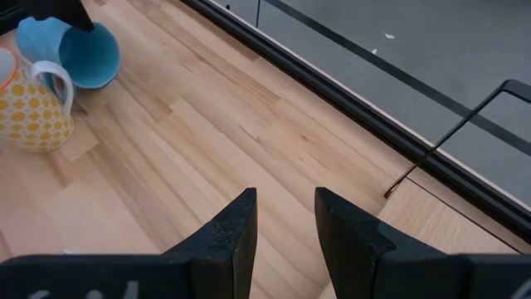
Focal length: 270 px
**Question:** Which side of the mug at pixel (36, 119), right or left in the image, would need padding to protect it from a sideways knock against the black frame bar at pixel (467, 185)?
**Answer:** right

**Question:** If the centre marker had to be moved to sit on the mug, should the marker go right or left?
**Answer:** left

**Question:** If a left-to-right scan line sweeps across the photo, does it pass the gripper before or after the black frame bar?
**Answer:** before

**Question:** If you rotated this photo by 180 degrees, would the black frame bar be the higher of the two, compared with the mug?
**Answer:** yes

